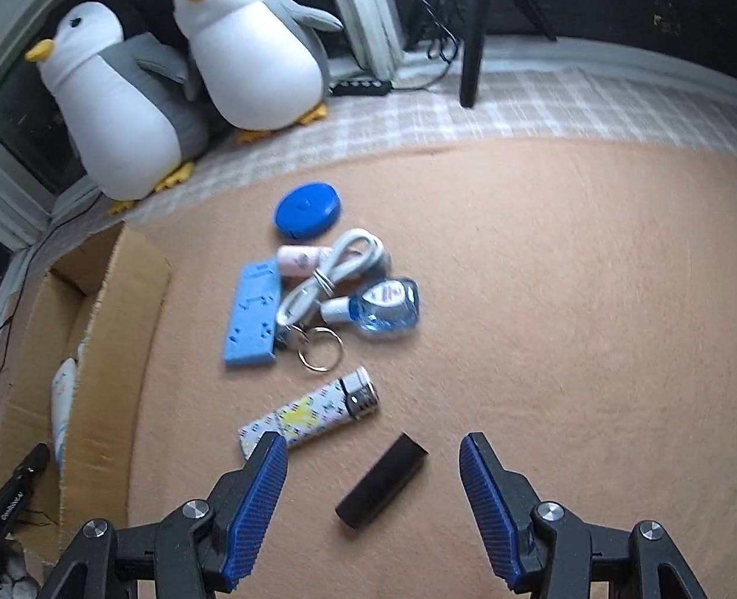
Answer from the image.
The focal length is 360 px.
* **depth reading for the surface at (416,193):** 10.0 inches
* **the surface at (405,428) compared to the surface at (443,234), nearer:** the surface at (405,428)
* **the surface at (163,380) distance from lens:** 9.1 inches
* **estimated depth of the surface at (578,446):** 5.8 inches
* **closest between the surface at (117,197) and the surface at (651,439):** the surface at (651,439)
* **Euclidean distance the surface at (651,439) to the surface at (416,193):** 8.5 inches
